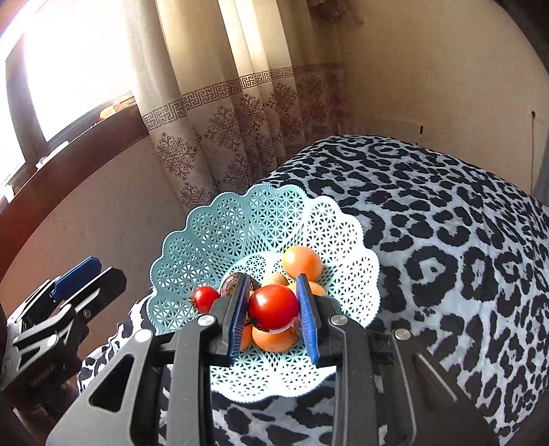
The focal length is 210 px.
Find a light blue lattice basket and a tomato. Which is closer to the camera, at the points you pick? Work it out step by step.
Light blue lattice basket: at (244, 234), depth ~ 25.1 cm
Tomato: at (273, 308), depth ~ 9.7 cm
Comparison: 9.7 < 25.1
Answer: tomato
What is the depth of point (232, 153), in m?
0.603
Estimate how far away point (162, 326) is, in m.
0.158
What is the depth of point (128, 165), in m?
0.479
